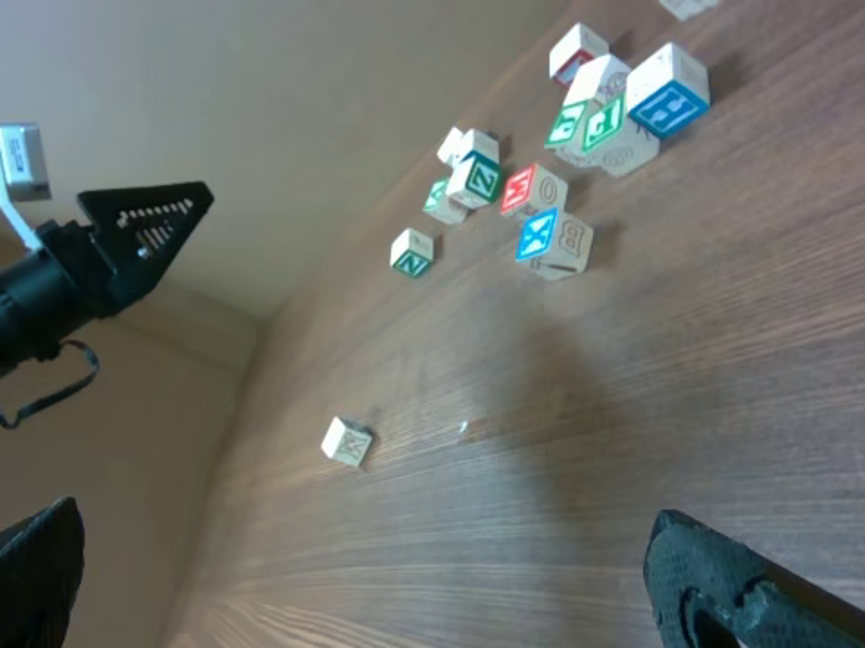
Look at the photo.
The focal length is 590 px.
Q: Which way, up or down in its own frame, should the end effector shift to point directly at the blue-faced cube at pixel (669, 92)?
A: up
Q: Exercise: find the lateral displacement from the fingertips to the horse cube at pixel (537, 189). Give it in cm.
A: 11.2 cm right
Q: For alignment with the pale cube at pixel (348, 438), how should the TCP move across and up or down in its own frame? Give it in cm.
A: 1.7 cm left, 22.7 cm down
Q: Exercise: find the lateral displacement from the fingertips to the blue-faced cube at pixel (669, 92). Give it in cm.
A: 15.9 cm right
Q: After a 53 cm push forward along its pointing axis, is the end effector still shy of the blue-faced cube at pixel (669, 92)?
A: no
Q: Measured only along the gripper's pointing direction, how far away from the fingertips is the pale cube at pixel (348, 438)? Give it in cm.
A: about 34.3 cm
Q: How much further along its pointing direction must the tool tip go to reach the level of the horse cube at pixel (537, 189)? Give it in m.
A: about 0.316 m
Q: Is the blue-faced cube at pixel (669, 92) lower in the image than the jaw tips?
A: no
